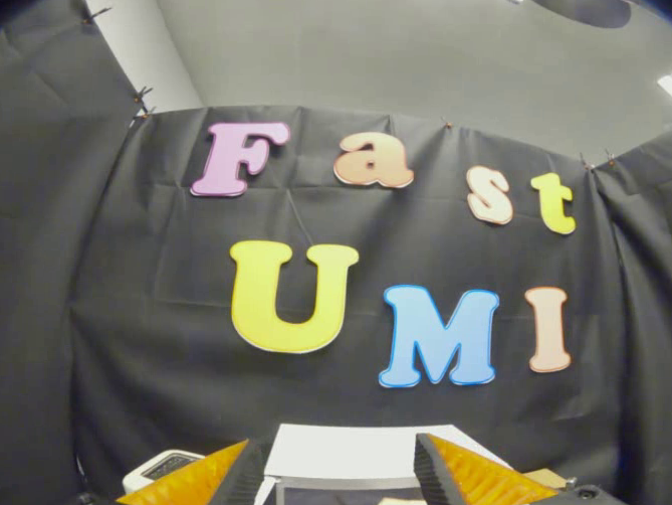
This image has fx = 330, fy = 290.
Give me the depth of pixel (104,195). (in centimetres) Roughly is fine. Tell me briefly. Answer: It's roughly 84 centimetres from the lens.
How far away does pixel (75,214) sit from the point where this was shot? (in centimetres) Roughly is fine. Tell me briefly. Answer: About 72 centimetres from the camera.
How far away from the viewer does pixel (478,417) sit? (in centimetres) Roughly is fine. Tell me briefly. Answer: Approximately 77 centimetres.
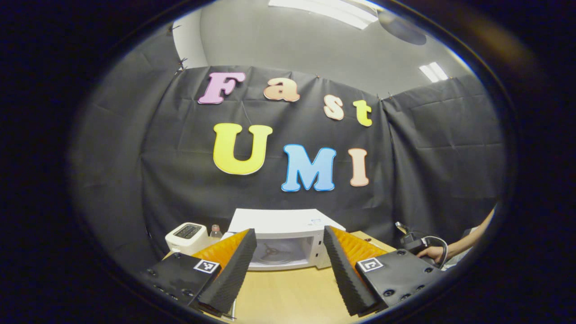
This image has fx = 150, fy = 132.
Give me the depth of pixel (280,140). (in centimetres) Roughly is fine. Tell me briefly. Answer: It's roughly 87 centimetres from the lens.
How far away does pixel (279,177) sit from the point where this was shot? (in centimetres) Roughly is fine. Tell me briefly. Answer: About 85 centimetres from the camera.
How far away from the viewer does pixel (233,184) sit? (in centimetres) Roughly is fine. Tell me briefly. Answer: Approximately 76 centimetres.
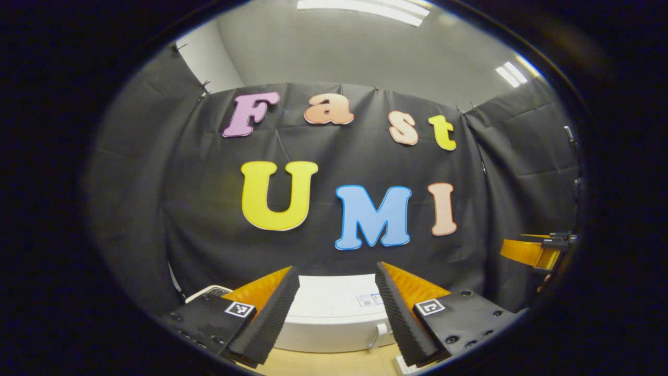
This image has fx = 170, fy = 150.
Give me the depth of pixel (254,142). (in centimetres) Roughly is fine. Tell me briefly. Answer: It's roughly 72 centimetres from the lens.
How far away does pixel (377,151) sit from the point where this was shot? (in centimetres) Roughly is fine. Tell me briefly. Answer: About 78 centimetres from the camera.
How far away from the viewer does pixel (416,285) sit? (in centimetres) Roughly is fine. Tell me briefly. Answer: Approximately 9 centimetres.
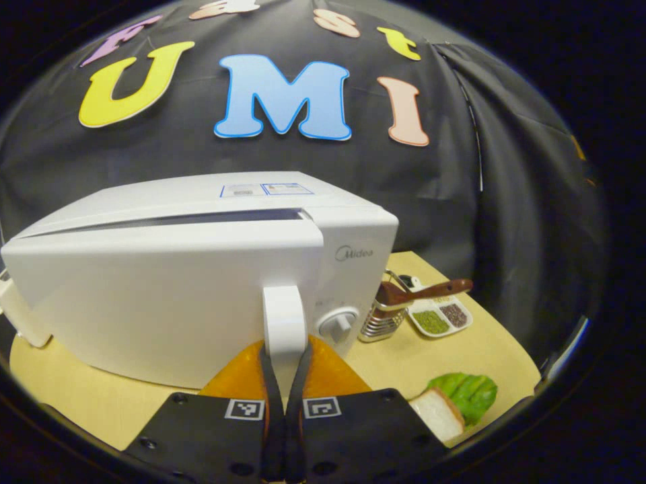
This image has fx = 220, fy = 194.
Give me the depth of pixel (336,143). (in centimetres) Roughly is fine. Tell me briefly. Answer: It's roughly 53 centimetres from the lens.
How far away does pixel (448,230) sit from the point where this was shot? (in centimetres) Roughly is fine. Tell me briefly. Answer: About 74 centimetres from the camera.
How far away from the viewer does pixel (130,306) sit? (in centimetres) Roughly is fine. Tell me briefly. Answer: Approximately 11 centimetres.
